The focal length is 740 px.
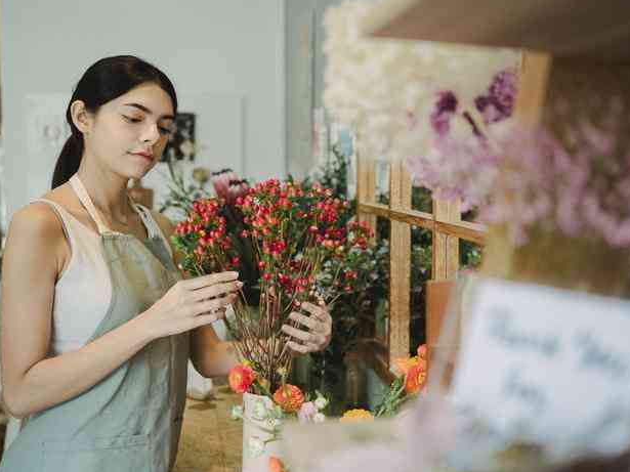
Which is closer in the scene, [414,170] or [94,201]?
[414,170]

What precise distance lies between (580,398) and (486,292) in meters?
0.10

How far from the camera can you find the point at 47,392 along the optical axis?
1309mm

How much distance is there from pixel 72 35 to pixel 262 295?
102 inches

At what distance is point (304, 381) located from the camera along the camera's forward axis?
2.29m

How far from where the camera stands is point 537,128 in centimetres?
52

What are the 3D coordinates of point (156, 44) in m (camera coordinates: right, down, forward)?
(-0.78, -0.94, 3.60)

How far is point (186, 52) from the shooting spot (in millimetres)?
3637

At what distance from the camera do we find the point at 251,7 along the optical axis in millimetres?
3674

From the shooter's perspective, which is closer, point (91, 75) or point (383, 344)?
point (91, 75)

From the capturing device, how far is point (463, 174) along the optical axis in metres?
0.63

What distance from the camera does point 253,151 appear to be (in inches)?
147

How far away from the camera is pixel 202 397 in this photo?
7.59ft

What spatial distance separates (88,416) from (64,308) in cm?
21

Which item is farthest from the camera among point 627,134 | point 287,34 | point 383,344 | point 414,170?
point 287,34

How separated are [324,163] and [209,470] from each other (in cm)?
134

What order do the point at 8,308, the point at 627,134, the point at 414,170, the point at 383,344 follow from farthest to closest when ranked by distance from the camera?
the point at 383,344 → the point at 8,308 → the point at 414,170 → the point at 627,134

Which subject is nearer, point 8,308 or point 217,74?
point 8,308

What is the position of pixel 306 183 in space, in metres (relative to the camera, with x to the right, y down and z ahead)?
(-0.03, -0.19, 2.72)

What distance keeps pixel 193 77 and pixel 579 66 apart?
3.27 m

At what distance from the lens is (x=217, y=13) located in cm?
365

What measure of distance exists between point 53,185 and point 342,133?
3.45 feet

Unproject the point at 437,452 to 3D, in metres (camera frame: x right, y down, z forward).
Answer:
(0.08, 0.13, 0.45)
